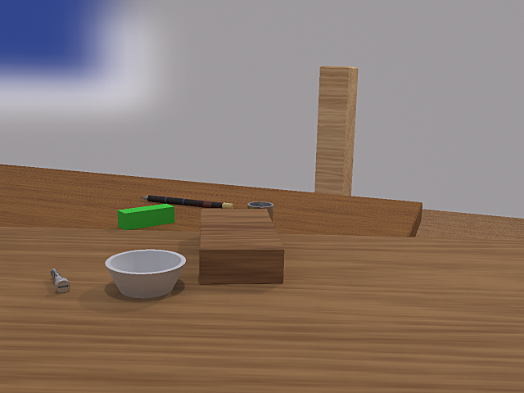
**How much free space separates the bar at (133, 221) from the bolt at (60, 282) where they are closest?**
about 159 mm

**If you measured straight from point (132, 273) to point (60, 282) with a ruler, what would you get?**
about 63 mm

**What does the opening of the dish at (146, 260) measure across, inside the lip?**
about 57 mm

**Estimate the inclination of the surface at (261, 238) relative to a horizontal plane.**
about 0 degrees

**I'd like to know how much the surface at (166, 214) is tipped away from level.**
about 90 degrees

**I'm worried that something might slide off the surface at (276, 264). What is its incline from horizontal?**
about 90 degrees

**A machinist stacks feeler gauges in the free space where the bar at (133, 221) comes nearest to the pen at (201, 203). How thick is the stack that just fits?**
about 75 mm

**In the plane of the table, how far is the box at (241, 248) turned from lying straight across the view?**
about 85 degrees

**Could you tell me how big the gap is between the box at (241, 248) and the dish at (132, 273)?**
about 11 mm

